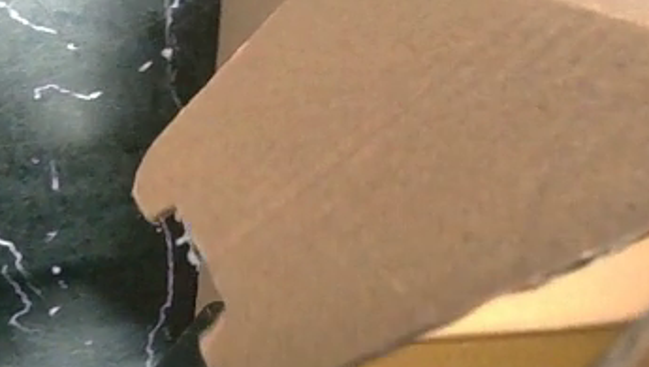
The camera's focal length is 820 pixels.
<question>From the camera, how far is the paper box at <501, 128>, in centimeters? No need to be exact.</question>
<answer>~9 centimeters</answer>
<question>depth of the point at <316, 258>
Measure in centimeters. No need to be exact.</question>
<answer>~11 centimeters</answer>
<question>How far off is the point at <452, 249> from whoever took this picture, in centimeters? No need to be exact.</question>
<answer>~9 centimeters</answer>
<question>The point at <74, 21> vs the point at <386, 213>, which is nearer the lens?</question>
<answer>the point at <386, 213></answer>
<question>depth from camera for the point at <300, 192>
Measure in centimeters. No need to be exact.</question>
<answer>~11 centimeters</answer>
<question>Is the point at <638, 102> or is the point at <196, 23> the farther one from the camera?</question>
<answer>the point at <196, 23></answer>
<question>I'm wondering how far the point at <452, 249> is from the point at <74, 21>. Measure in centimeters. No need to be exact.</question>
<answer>~10 centimeters</answer>
